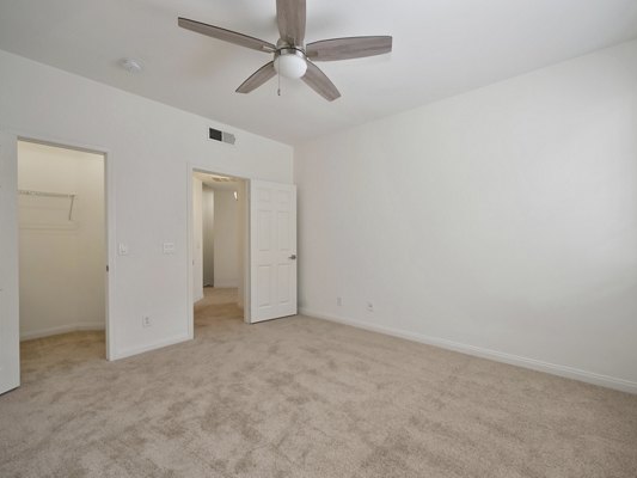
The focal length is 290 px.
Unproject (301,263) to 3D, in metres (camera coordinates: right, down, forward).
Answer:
(-0.26, 0.41, 4.79)

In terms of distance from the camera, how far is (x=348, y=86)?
2944 mm

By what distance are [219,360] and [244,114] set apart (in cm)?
285

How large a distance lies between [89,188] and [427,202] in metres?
4.48

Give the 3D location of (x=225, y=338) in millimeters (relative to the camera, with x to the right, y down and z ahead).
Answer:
(-1128, 1224, 3588)

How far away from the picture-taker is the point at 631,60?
2.16 metres

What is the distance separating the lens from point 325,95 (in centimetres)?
248

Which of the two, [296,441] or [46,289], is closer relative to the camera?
[296,441]

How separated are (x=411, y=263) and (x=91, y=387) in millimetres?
3300

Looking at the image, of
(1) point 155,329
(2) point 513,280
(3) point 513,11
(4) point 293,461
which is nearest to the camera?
(4) point 293,461

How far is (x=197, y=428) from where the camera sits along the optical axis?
1.90m

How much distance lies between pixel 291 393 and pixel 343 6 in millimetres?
2832

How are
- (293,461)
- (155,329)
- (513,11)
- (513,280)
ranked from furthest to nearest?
1. (155,329)
2. (513,280)
3. (513,11)
4. (293,461)

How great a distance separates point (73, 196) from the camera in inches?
158

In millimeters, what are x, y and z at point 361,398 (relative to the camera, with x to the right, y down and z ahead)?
(338, 1225, 2197)

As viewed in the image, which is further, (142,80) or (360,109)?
(360,109)

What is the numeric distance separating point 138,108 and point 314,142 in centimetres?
233

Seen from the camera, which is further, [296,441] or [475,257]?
[475,257]

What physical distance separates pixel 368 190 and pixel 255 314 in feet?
7.85

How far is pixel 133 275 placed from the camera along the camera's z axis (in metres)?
3.18

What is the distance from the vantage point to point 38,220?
12.5 feet

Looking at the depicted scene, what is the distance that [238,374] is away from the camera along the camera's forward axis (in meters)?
2.64

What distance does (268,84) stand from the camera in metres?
2.90
